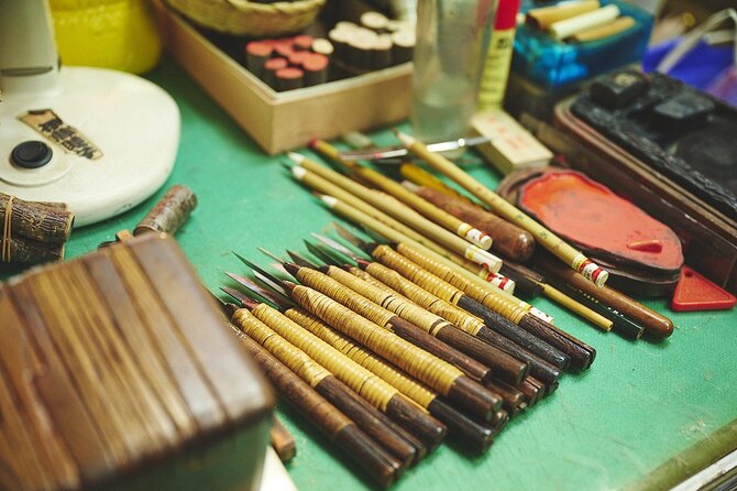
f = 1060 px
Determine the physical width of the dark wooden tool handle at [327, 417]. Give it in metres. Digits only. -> 0.012
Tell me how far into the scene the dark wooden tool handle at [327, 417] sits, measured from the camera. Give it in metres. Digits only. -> 0.478
